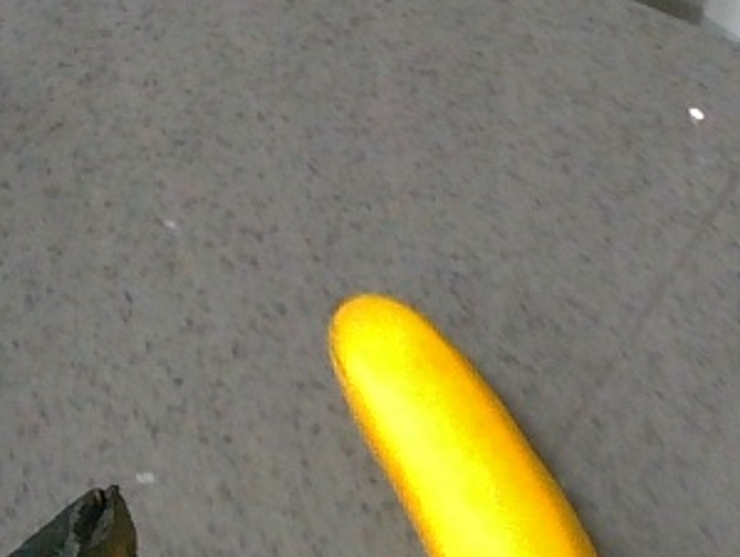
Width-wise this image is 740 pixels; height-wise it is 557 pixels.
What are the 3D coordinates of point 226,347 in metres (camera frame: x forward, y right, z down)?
(0.310, -0.044, 0.022)

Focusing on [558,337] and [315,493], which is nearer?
[315,493]

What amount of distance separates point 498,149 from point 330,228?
7.0cm

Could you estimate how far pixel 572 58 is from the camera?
385mm

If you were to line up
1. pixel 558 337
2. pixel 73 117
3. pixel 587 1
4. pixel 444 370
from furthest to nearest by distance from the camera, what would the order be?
pixel 587 1 → pixel 73 117 → pixel 558 337 → pixel 444 370

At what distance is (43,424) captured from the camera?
0.297m

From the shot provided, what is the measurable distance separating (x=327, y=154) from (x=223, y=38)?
0.263ft

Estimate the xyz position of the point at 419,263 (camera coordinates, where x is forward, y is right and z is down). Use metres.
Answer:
(0.326, 0.017, -0.005)

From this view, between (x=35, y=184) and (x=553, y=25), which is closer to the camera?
(x=35, y=184)

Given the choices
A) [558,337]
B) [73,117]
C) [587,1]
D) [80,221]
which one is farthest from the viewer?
[587,1]

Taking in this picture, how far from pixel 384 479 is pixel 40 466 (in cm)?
9.9

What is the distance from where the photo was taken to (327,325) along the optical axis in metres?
0.313

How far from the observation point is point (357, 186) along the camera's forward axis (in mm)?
348

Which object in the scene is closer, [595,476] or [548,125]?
[595,476]

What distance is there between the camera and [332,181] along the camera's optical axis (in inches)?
13.80

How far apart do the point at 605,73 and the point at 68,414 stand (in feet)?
0.760

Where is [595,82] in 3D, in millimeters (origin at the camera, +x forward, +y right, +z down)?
(376, 87, -75)

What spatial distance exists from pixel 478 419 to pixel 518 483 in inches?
0.79

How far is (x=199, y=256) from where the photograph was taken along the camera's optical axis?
1.092 feet

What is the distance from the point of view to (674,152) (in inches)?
13.88

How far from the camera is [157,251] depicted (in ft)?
1.100

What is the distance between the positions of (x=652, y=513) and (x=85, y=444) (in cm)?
16.4

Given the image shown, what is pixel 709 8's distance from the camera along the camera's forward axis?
41.2 centimetres
